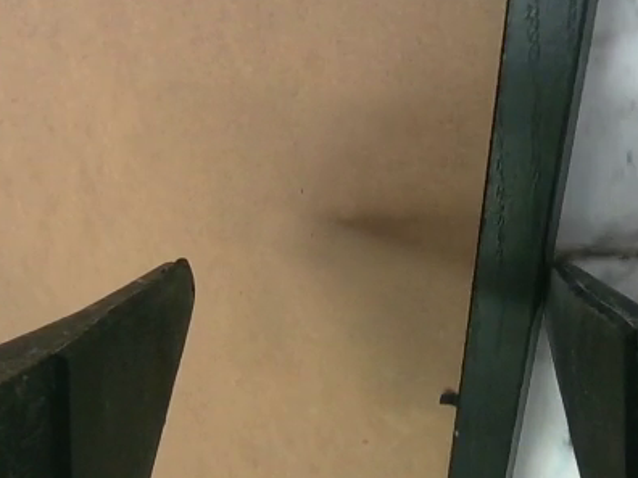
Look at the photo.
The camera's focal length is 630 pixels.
Which is nearer in depth, the spot at pixel (575, 428) or the spot at pixel (327, 124)?
=> The spot at pixel (575, 428) is in front.
Could you estimate how far the spot at pixel (213, 108) is from the camera?
=> That's 18.0 centimetres.
What is the depth value of the spot at pixel (210, 259)?
=> Roughly 20.3 centimetres.
